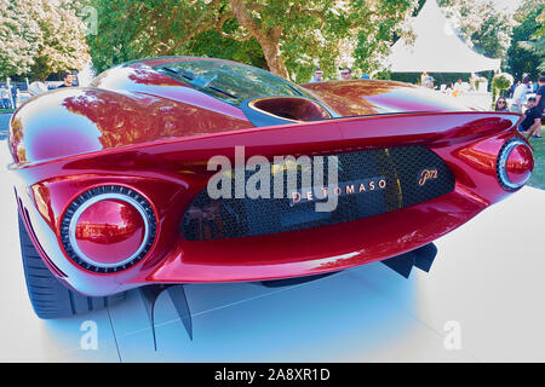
What does the rear grille mesh at (353, 171) measure lengthwise? roughly 94 cm
32 cm wide hole, the taillight lens at (108, 229) pass or not
Return a boolean. true
Quick one: depth of the rear grille mesh at (353, 171)? roughly 184 cm
Camera distance of the red sports car at (277, 162)? roughly 161 cm
Is the black tire at (53, 288) farther from the camera than the taillight lens at (108, 229), or is it the other way around? the black tire
